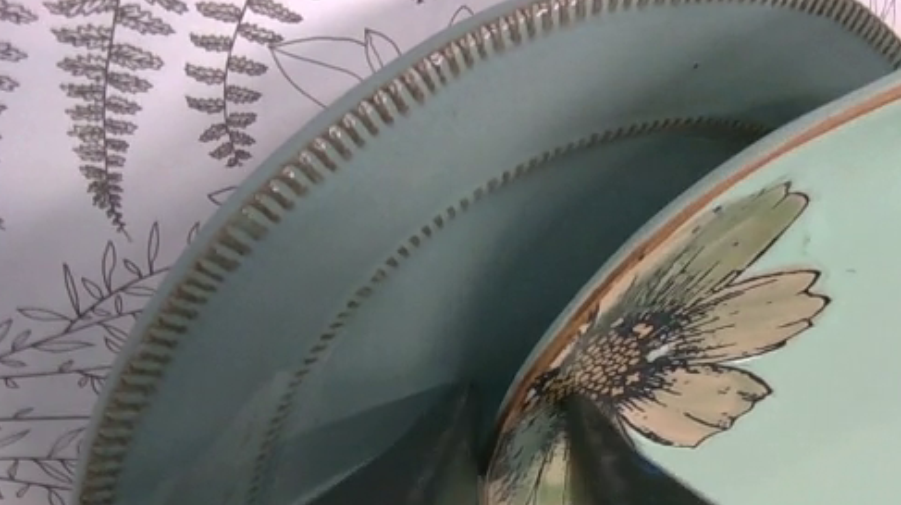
Q: Would cropping away the left half of this picture keep the flower seen at [659, 348] in view?
A: Yes
Q: Is the flower seen at [659, 348] closer to the right or left edge of the photo?
A: Right
